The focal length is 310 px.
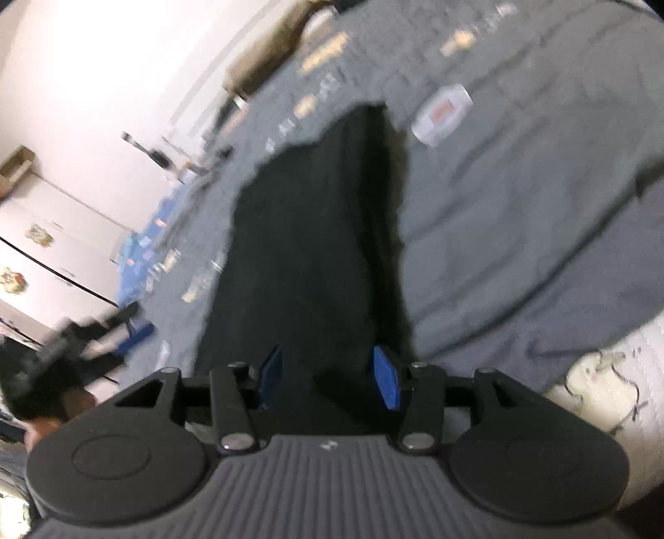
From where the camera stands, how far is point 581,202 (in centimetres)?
12.9

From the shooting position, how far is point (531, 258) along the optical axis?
0.146 meters

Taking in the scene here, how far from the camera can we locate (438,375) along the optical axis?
88 millimetres

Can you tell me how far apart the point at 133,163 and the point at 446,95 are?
2326 mm

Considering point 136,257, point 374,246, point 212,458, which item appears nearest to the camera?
point 212,458

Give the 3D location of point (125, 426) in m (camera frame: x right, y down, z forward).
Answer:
(-0.046, 0.034, 0.053)

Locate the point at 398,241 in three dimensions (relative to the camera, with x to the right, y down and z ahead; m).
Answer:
(0.051, -0.027, 0.220)

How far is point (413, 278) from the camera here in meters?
0.200

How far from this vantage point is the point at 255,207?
0.365 metres

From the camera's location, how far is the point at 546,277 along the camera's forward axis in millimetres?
137

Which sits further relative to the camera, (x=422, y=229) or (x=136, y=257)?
(x=136, y=257)

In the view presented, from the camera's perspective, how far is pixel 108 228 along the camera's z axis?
2069mm

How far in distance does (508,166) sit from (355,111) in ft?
0.516

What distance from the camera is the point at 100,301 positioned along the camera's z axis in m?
1.747

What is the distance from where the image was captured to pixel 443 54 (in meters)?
0.286

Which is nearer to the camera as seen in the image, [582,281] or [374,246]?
[582,281]

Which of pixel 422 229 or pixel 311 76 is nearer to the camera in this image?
pixel 422 229

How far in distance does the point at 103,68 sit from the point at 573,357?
239.9cm

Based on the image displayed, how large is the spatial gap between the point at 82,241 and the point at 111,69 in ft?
4.249

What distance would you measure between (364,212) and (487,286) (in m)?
0.096

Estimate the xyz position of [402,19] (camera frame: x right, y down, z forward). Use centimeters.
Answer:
(14.9, -52.2, 44.8)

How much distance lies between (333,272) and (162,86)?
6.658 feet

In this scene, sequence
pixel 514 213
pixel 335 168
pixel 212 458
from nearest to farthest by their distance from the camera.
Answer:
pixel 212 458 → pixel 514 213 → pixel 335 168
